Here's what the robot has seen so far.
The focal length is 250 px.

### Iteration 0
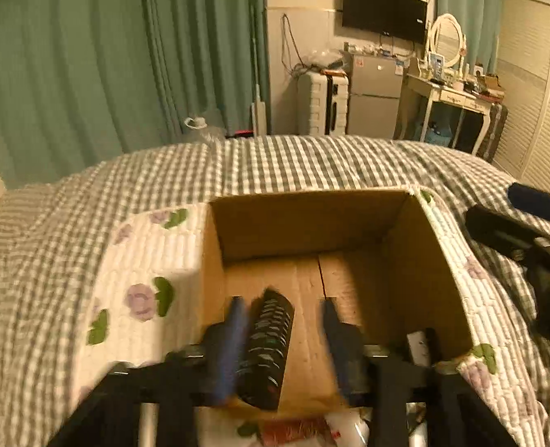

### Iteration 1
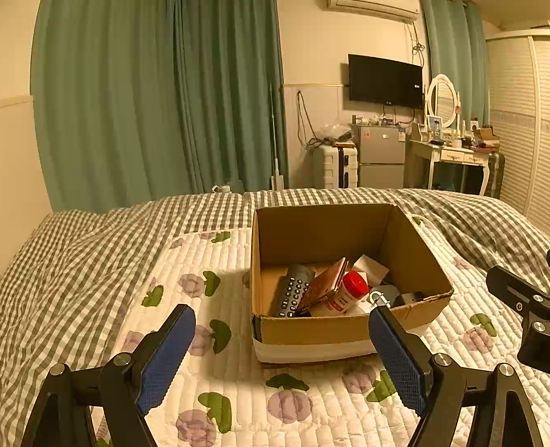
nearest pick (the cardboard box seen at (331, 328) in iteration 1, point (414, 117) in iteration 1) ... The cardboard box seen at (331, 328) in iteration 1
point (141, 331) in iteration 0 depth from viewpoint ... 0.24 metres
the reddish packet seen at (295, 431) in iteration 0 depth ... 0.19 metres
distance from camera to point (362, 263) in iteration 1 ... 0.38 metres
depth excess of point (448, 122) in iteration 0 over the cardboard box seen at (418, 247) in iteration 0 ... 1.62 metres
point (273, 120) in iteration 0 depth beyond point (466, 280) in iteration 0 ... 1.80 metres
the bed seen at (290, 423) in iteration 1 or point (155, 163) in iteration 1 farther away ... Point (155, 163) in iteration 1
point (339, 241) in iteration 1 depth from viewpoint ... 0.40 metres
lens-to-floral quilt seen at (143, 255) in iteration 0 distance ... 0.31 metres
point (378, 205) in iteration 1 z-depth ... 0.37 metres
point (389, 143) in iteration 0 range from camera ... 0.53 metres
